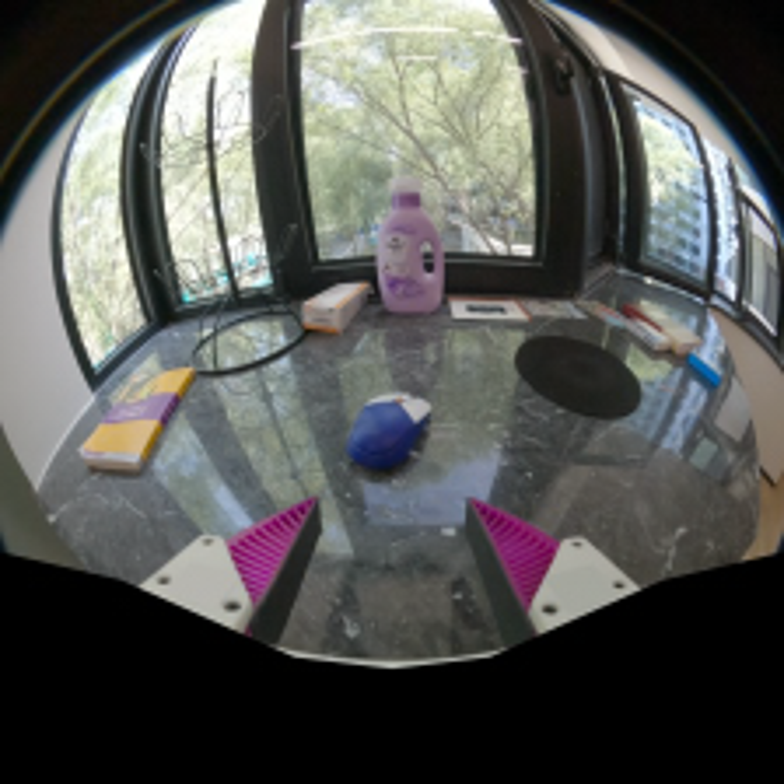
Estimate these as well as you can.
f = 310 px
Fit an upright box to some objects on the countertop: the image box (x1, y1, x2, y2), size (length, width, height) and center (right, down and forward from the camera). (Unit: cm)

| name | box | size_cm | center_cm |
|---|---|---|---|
| blue computer mouse | [346, 392, 430, 469] | [9.0, 5.4, 4.1] | [0.1, 3.9, 30.4] |

